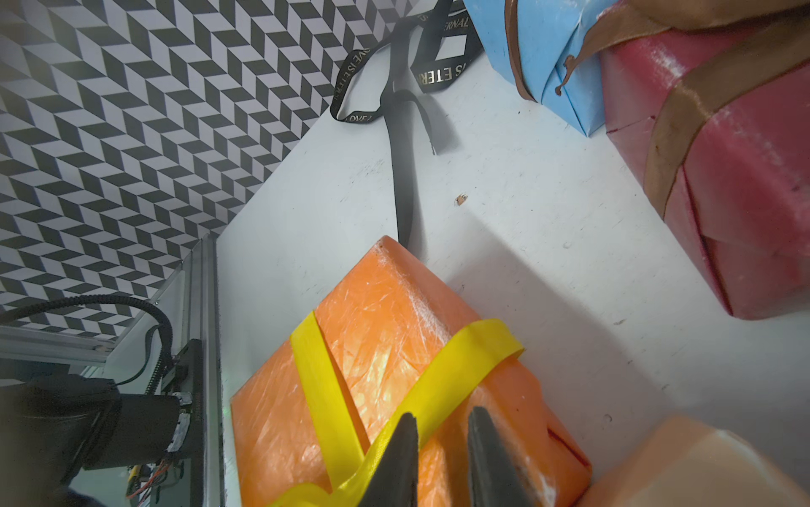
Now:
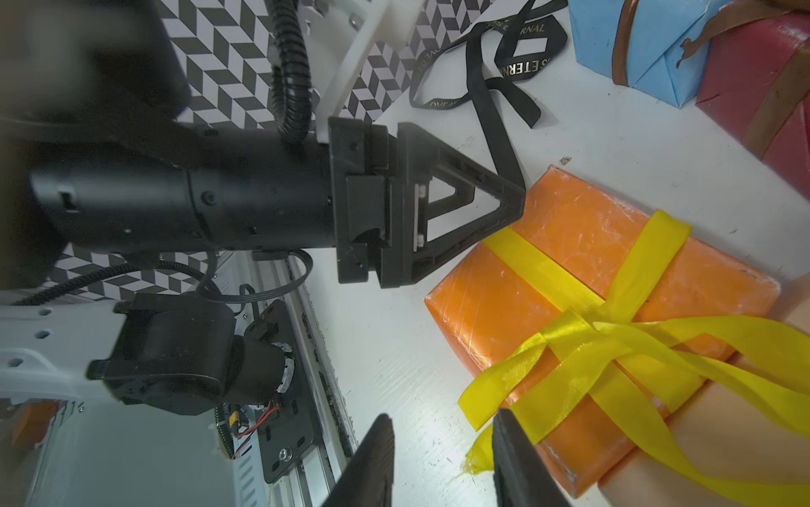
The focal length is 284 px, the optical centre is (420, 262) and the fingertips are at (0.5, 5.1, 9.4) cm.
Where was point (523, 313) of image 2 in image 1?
[296, 455]
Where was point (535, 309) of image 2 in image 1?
[307, 452]
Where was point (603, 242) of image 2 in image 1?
[393, 370]
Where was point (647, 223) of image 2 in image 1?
[440, 352]
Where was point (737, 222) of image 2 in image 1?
[627, 307]
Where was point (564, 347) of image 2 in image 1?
out of view
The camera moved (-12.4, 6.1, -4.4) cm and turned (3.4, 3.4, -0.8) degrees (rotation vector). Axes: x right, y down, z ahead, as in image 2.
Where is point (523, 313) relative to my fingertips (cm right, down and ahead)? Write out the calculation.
Same point in image 1: (296, 455)
Lens distortion: small
With the camera's turn undone = (296, 455) rotated by (-3.4, -3.4, 0.8) degrees = (266, 485)
Disparity in x = 266 - 523 = -257 px
Pixels from centre = 266 - 420 = -154 px
Depth = (focal length * move right - pixels from centre * move ahead) / disparity = (284 * (-12.4) - (-154) * (-4.4)) / (-257) = (-3521.6 - 677.6) / (-257) = -4199.2 / (-257) = 16.3 cm
Right of the camera ~ 5.8 cm
Down from the camera ~ 2.7 cm
From the fingertips = (right, down, depth) - fingertips = (5.8, 2.7, 16.3) - (0.5, 5.1, 9.4) = (5.3, -2.4, 6.9) cm
Is that point where the fingertips would close? no
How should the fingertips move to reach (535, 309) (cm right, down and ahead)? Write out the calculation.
Same point in image 1: (307, 452)
Lens distortion: small
With the camera's turn undone = (307, 452) rotated by (-3.4, -3.4, 0.8) degrees = (278, 481)
Disparity in x = 278 - 535 = -257 px
Pixels from centre = 278 - 420 = -142 px
Depth = (focal length * move right - pixels from centre * move ahead) / disparity = (284 * (-12.4) - (-142) * (-4.4)) / (-257) = (-3521.6 - 624.8) / (-257) = -4146.4 / (-257) = 16.1 cm
Right of the camera ~ 6.5 cm
Down from the camera ~ 2.5 cm
From the fingertips = (right, down, depth) - fingertips = (6.5, 2.5, 16.1) - (0.5, 5.1, 9.4) = (6.0, -2.6, 6.7) cm
Is that point where the fingertips would close? no
